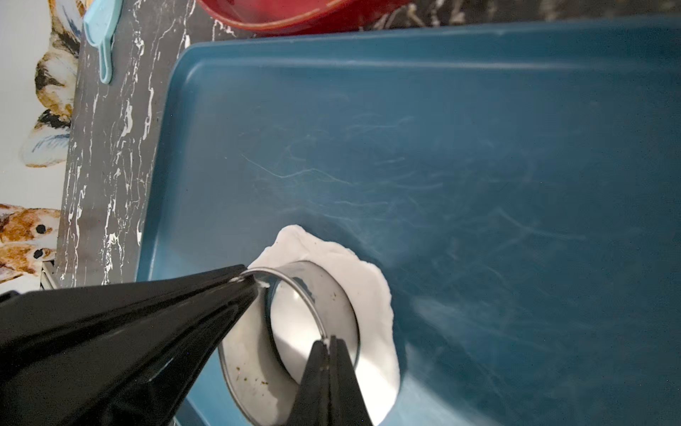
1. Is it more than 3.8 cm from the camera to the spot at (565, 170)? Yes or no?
Yes.
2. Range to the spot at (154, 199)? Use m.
0.23 m, roughly.
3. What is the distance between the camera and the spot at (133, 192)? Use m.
The camera is 0.26 m from the spot at (133, 192).
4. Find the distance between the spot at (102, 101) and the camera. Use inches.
Looks like 12 in.
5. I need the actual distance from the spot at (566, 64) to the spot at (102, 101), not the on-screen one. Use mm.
approx 455 mm
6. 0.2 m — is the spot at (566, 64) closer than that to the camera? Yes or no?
Yes.
